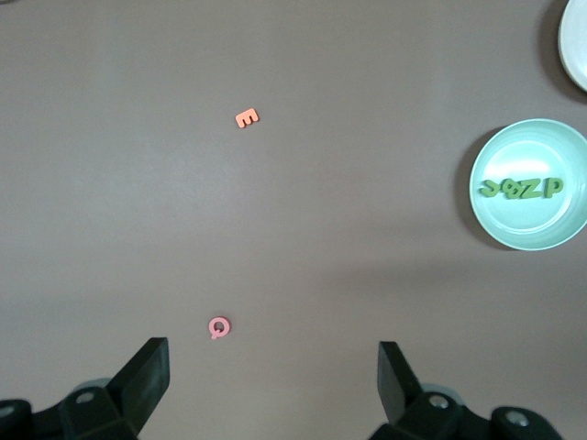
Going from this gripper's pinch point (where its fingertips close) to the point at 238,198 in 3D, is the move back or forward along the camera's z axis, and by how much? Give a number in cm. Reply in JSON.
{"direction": "forward", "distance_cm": 39.8}

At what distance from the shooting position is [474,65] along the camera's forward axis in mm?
545

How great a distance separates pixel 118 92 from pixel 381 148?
0.419 m

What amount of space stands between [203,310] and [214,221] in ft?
0.479

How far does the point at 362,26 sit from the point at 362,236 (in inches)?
12.81

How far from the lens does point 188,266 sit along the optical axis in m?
0.570

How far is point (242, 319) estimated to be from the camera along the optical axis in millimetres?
576

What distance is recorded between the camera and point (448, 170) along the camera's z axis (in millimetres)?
556

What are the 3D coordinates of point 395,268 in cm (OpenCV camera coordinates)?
(15.9, 7.1, 56.8)

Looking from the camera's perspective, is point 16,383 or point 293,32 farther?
point 16,383

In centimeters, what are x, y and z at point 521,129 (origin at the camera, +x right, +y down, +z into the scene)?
(34.1, -14.3, 53.4)

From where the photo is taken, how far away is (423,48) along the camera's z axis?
54.3 cm

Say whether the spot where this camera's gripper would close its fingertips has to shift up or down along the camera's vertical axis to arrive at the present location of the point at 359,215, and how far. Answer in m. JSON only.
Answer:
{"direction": "up", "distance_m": 0.075}

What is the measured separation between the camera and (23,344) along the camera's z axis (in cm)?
58.1

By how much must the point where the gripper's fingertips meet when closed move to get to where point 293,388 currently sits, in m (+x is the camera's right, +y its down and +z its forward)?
(0.006, 0.209, 0.420)

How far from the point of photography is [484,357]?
57.8 centimetres

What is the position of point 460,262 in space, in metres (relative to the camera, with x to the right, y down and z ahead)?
(0.263, 0.062, 0.567)

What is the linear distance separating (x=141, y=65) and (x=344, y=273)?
45.5 cm

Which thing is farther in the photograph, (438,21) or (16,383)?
(16,383)

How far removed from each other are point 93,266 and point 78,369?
177mm

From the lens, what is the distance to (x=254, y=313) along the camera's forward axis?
575 millimetres

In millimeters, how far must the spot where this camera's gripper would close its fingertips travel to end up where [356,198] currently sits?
422

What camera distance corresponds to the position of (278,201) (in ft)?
1.843

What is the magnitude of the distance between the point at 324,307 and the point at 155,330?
0.913ft
